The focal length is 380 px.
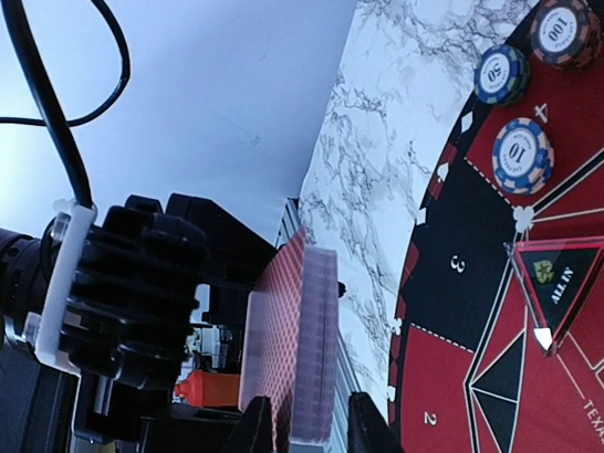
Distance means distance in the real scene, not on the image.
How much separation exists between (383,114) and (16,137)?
590 millimetres

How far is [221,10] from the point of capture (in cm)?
47.1

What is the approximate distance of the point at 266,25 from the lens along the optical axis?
496 mm

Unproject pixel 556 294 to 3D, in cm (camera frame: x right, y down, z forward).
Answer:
(12.8, 3.5, 16.0)

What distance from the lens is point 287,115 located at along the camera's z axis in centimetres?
59.6

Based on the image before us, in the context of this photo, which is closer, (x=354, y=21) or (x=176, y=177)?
(x=354, y=21)

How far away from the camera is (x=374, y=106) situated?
0.397m

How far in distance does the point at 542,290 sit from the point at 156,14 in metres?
0.549

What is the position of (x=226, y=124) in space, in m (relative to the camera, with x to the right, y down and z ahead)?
(-0.121, -0.163, 0.588)

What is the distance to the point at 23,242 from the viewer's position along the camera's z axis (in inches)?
5.63

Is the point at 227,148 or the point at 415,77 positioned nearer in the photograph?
the point at 415,77

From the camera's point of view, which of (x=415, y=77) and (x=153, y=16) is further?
(x=153, y=16)

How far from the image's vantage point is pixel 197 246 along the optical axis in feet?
0.229

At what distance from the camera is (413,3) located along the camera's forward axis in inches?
12.85

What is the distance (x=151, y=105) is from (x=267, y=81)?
7.28 inches

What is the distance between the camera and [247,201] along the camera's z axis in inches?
27.22

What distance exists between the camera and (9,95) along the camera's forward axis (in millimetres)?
469

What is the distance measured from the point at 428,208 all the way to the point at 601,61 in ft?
0.561

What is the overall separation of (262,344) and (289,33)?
0.492 metres

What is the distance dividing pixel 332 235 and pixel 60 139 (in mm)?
418

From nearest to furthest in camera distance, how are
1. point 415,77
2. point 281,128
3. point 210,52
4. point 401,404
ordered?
point 401,404 → point 415,77 → point 210,52 → point 281,128

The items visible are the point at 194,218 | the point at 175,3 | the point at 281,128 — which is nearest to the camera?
the point at 194,218

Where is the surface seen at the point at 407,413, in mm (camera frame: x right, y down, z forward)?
(84, 151, 274)
